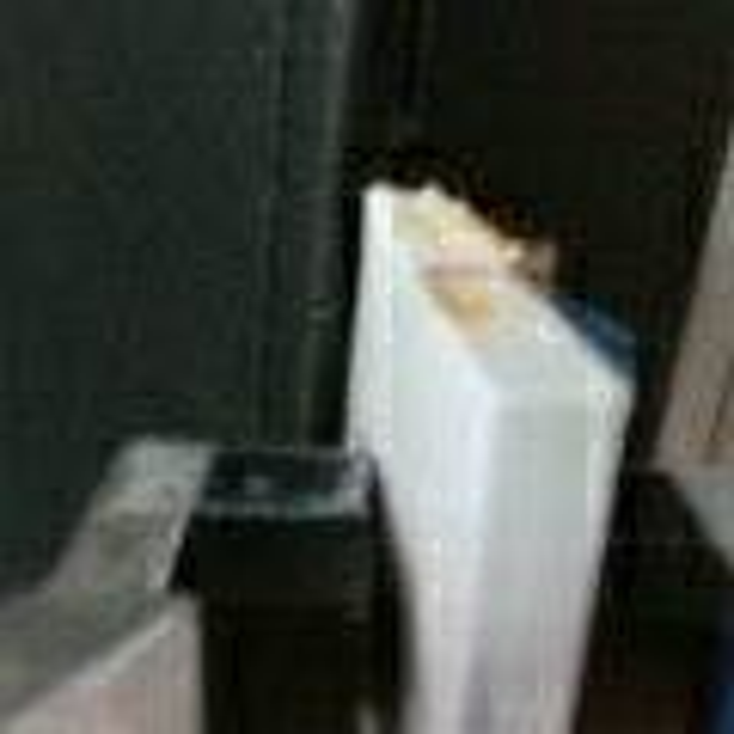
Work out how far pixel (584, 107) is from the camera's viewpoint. 2.9 in.
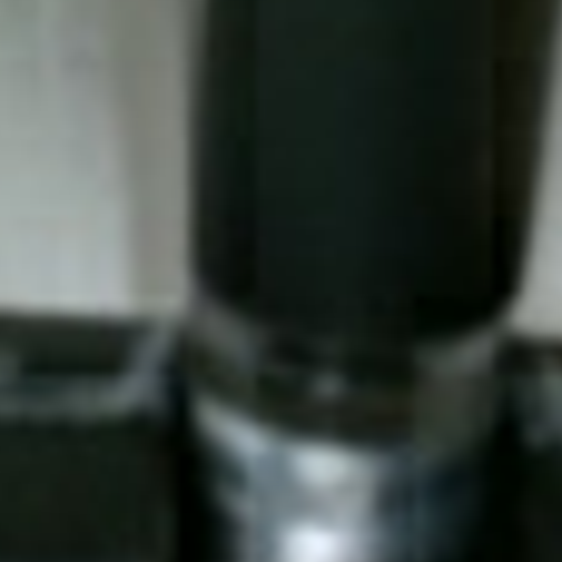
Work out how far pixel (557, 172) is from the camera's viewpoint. 4.6 in.
